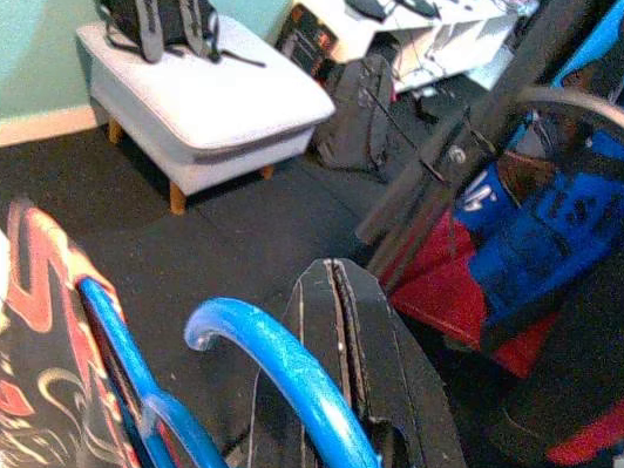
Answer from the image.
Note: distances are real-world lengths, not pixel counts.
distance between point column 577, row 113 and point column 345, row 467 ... 10.7 inches
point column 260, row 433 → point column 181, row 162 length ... 43.1 inches
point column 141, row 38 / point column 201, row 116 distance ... 10.1 inches
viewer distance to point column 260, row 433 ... 2.9 inches
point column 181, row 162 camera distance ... 43.5 inches
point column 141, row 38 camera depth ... 43.1 inches
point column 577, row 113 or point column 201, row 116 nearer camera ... point column 577, row 113
